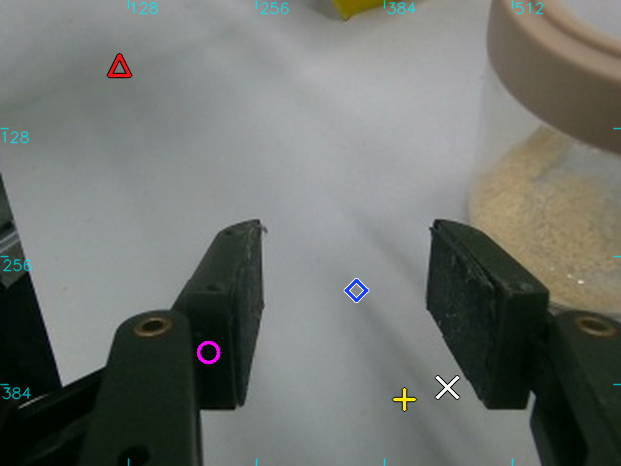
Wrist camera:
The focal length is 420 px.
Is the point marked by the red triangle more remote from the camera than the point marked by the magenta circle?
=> yes
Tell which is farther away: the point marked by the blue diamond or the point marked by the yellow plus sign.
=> The point marked by the blue diamond sits farther back.
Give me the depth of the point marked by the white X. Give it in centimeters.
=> 13.6 cm.
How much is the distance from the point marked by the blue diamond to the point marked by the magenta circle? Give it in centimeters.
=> Approximately 9.7 cm.
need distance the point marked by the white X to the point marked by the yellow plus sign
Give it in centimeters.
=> Best guess: 1.4 cm.
